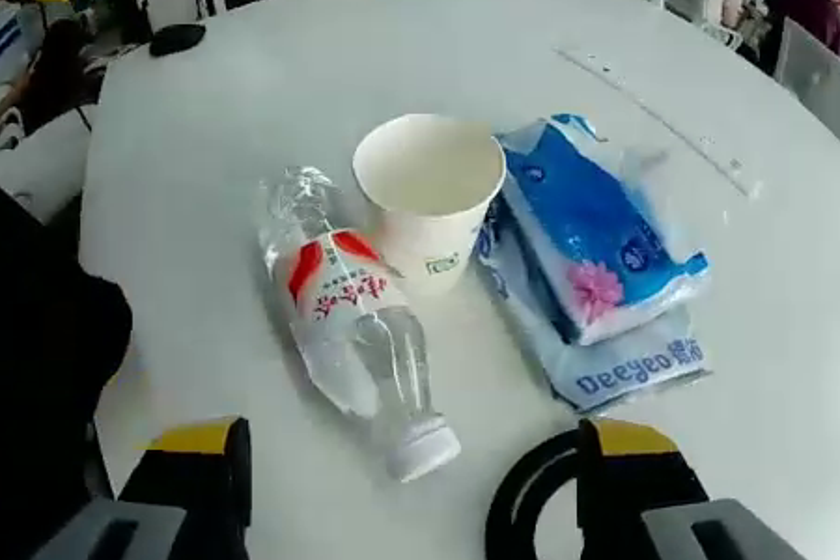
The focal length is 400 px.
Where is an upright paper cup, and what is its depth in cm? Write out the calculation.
Location: (428, 195)
Edges: (376, 216), (502, 182)
Apparent span = sqrt((502 - 376)^2 + (216 - 182)^2) = 131 px
Actual span ≈ 6.7 cm
Depth = focal length * actual span / apparent span = 400 * 6.7 / 131 = 20.5 cm
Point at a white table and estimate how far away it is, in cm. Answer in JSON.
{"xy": [335, 36], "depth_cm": 48.1}
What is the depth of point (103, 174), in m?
0.316
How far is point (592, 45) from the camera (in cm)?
49.9
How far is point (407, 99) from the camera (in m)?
0.377
